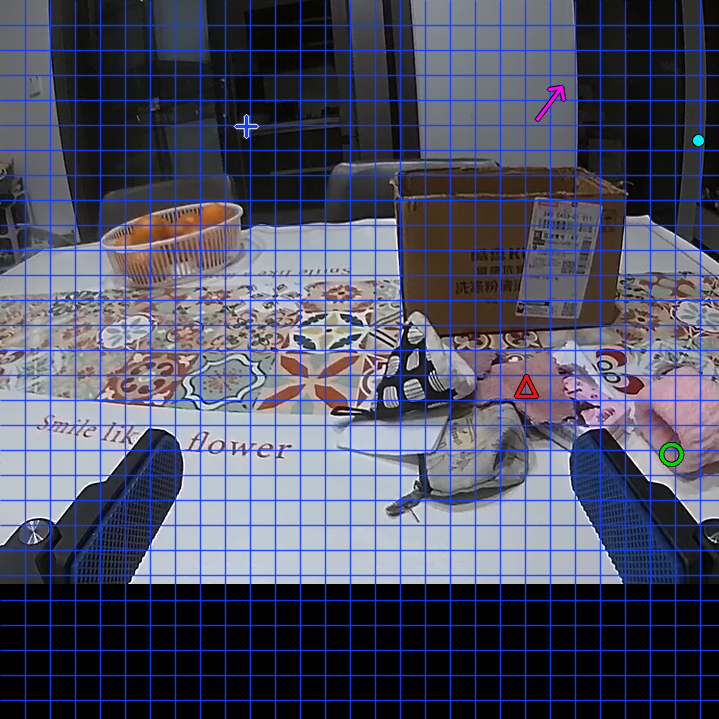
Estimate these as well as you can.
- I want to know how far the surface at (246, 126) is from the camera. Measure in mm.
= 3708
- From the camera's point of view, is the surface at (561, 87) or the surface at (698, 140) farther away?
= surface at (698, 140)
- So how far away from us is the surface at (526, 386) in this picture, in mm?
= 351
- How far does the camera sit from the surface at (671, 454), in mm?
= 274
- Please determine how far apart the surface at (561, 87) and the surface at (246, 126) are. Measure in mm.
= 2878
